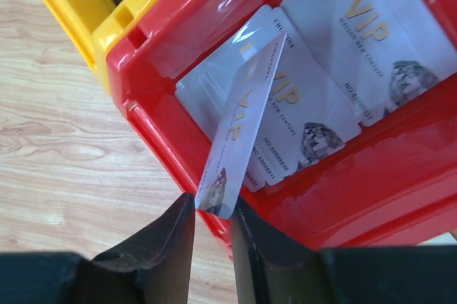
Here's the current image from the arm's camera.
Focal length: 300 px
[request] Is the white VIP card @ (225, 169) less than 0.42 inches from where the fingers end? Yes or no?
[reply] No
